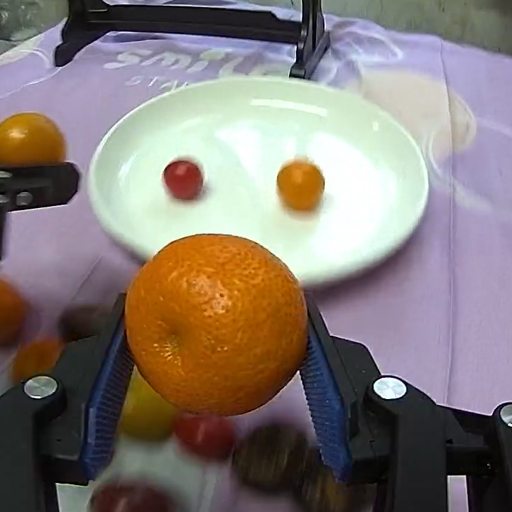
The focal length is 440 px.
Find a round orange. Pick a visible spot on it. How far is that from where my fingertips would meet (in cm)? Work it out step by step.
Where the fingertips would meet: pixel (220, 314), depth ≈ 12.9 cm
Round orange: pixel (216, 311), depth ≈ 8.8 cm
Forward = object depth − fingertip depth = 8.8 − 12.9 = -4.1 cm
Right of the fingertips ≈ -0.1 cm
Down from the fingertips ≈ -1.2 cm
Distance = √(forward² + right² + down²) = √((-4.1)² + (-0.1)² + (-1.2)²) = 4.3 cm
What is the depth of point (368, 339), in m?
0.238
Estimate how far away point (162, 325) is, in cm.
9.2
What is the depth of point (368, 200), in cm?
32.1
